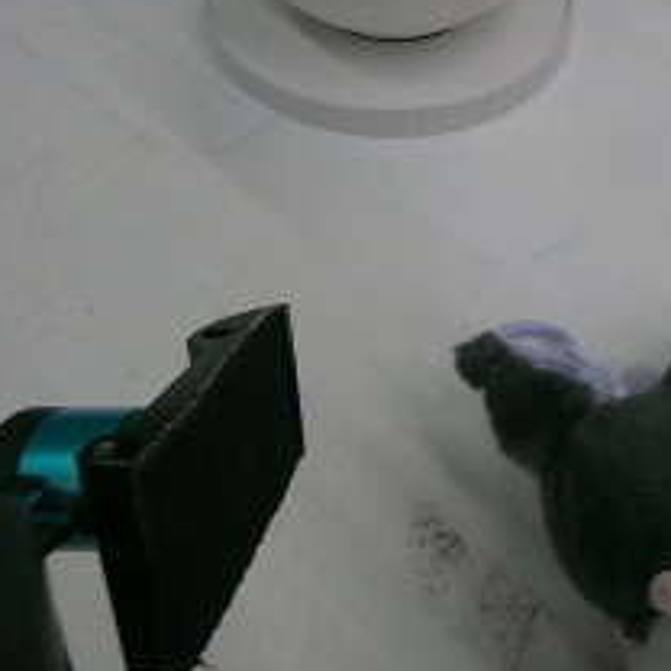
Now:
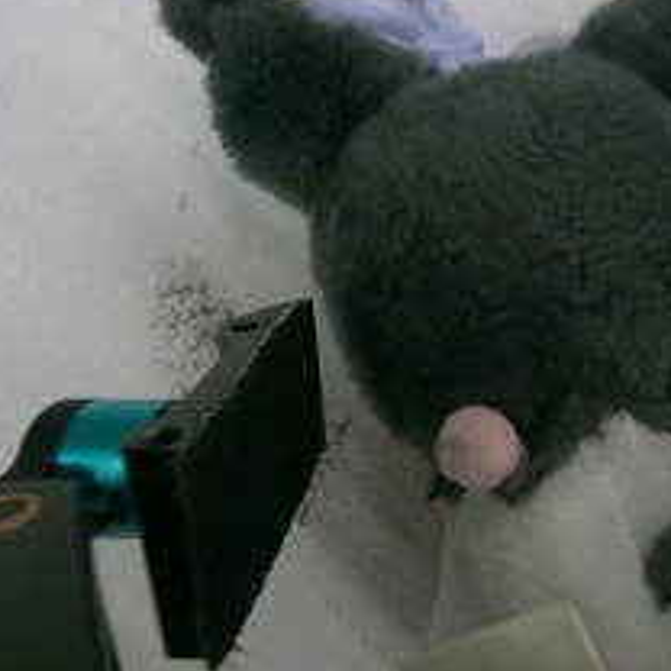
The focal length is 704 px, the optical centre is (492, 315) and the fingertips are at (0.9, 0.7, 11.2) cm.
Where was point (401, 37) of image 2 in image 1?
[568, 370]
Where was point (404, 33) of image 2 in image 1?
[569, 368]
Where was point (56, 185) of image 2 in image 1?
[340, 456]
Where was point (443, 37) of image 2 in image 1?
[590, 370]
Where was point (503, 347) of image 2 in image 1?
out of view
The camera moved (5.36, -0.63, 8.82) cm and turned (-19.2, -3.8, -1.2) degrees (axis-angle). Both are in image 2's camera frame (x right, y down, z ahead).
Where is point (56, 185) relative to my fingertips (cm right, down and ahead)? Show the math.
Same point in image 1: (340, 456)
Lens distortion: small
Without the rotation = (340, 456) rotated by (19.2, 3.8, 1.2) degrees = (389, 215)
Parallax in x = 389 − 56 = 333 px
Pixels from centre = 389 − 492 = -103 px
Depth = (focal length × move right − pixels from centre × move ahead) / parallax = (704 × 5.36 − (-103) × 8.82) / 333 = (3773.44 − (-908.46)) / 333 = 4681.9 / 333 = 14.1 cm
Right of the camera = (x − centre x) × depth / focal length = (56 − 492) × 14.1 / 704 = -8.7 cm
Down from the camera = (y − centre y) × depth / focal length = (185 − 315) × 14.1 / 704 = -2.6 cm
Offset = (right, down, depth) − fingertips = (-8.7, -2.6, 14.1) − (0.9, 0.7, 11.2) = (-9.6, -3.3, 2.9) cm
Is that point where the fingertips would close? no
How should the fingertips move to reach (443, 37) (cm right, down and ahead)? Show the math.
Same point in image 1: (590, 370)
Lens distortion: small
Without the rotation = (590, 370) rotated by (19.2, 3.8, 1.2) degrees = (644, 132)
Parallax in x = 644 − 443 = 201 px
Pixels from centre = 644 − 492 = 152 px
Depth = (focal length × move right − pixels from centre × move ahead) / parallax = (704 × 5.36 − 152 × 8.82) / 201 = (3773.44 − 1340.64) / 201 = 2432.8 / 201 = 12.1 cm
Right of the camera = (x − centre x) × depth / focal length = (443 − 492) × 12.1 / 704 = -0.8 cm
Down from the camera = (y − centre y) × depth / focal length = (37 − 315) × 12.1 / 704 = -4.8 cm
Offset = (right, down, depth) − fingertips = (-0.8, -4.8, 12.1) − (0.9, 0.7, 11.2) = (-1.7, -5.5, 0.9) cm
Is that point where the fingertips would close? no
